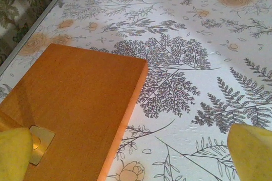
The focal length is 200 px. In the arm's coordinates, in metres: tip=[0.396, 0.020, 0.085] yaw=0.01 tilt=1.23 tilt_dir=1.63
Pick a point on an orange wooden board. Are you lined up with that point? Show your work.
Orange wooden board: at (73, 109)
Spot straight below the gripper: (142, 175)
Offset right in the image ≈ -0.055 m
Offset up in the image ≈ 0.048 m
Image right, in the arm's axes = (cos(yaw), sin(yaw)) = (cos(0.01), sin(0.01)) = (1.000, 0.010)
Image up, in the arm's axes = (-sin(yaw), cos(yaw)) = (-0.010, 1.000)
Move = offset right × image right + offset up × image up = -0.055 × (1.000, 0.010) + 0.048 × (-0.010, 1.000) = (-0.055, 0.047) m
Goal = tip + move = (0.396, 0.020) + (-0.055, 0.047) = (0.341, 0.067) m
Length of the move = √((-0.055)² + 0.047²) = 0.072 m
Lined up (within 0.02 m)? 0.072 ≥ 0.02, so no
